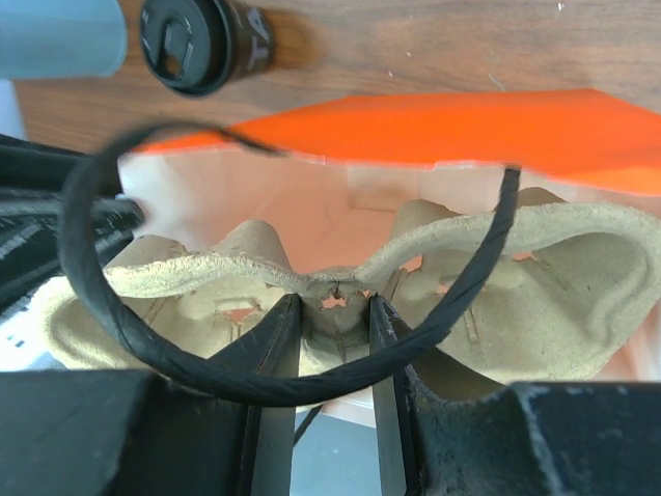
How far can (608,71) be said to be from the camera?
1.006 ft

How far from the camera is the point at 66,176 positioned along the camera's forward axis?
17.9cm

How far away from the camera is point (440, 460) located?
0.054 meters

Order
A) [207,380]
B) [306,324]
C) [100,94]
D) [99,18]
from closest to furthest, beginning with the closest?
[207,380]
[306,324]
[99,18]
[100,94]

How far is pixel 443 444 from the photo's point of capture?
0.170 feet

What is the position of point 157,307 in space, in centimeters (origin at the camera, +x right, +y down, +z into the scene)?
(-6.8, 2.3, 16.0)

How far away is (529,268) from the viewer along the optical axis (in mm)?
159

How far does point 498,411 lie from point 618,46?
36.9cm

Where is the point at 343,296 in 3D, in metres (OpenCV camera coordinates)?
(0.004, 0.016, 0.135)

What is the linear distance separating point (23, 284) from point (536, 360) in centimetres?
20.6

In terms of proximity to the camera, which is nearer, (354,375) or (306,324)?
(354,375)

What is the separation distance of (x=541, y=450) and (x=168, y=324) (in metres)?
0.156

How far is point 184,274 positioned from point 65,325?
1.93 inches

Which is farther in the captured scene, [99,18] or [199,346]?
[99,18]

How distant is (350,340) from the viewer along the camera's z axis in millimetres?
142

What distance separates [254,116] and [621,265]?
0.377 metres

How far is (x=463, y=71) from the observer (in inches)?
13.54

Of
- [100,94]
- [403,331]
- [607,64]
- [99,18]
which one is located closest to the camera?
[403,331]

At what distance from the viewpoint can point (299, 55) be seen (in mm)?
391

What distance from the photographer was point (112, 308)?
7.3 centimetres

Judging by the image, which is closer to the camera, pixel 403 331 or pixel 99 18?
pixel 403 331

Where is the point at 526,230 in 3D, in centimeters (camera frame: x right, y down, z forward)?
(6.1, -0.5, 12.5)
